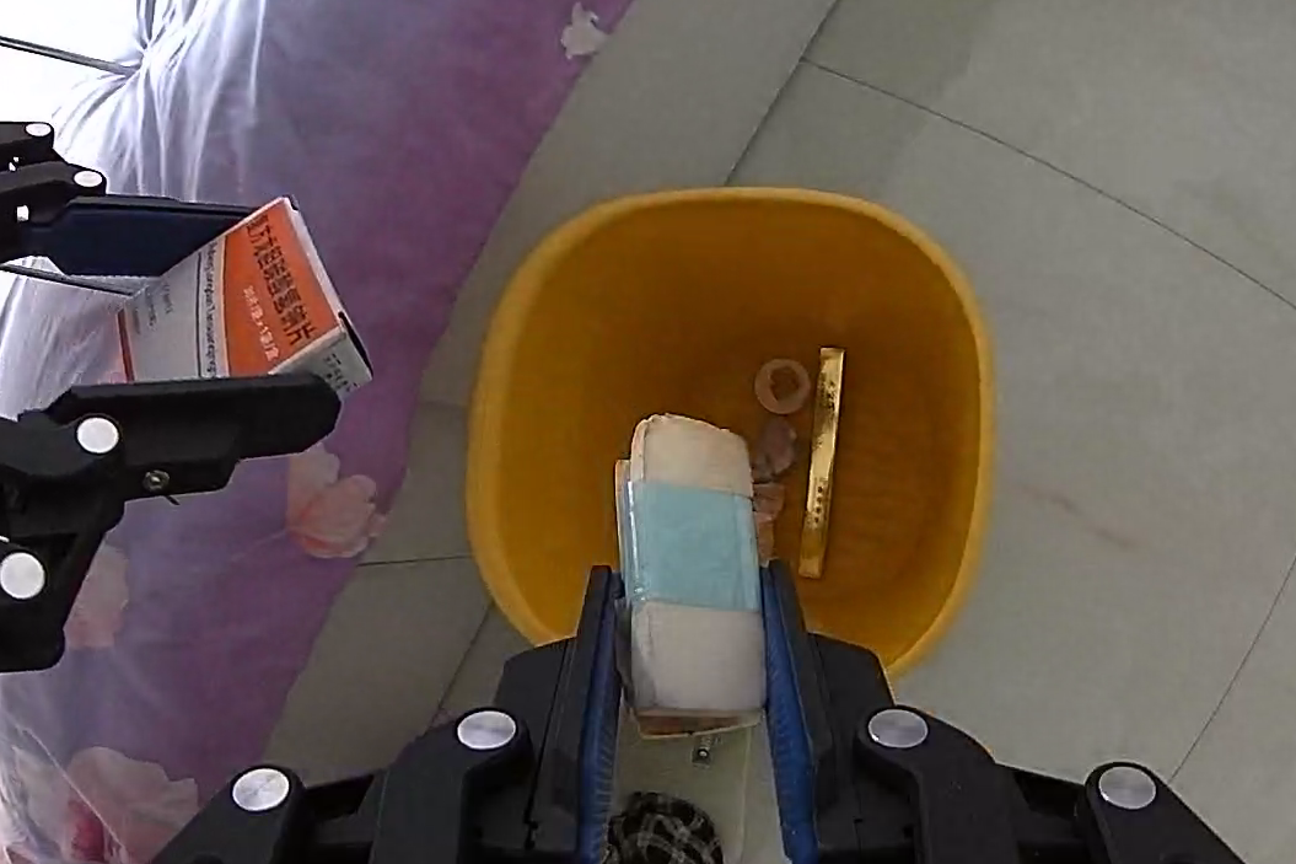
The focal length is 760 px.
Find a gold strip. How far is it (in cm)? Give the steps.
Position in the image: (823, 460)
Edges: (809, 578), (835, 347)
Span in the image = √((835 − 809)² + (578 − 347)²) = 232 px
Real span ≈ 15.3 cm
Distance = focal length × real span / span in the image = 760 × 15.3 / 232 = 50.1 cm
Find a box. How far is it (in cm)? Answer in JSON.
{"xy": [257, 307], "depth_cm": 12.7}
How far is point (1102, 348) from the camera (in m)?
0.60
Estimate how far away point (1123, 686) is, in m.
0.55
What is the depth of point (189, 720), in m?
0.32
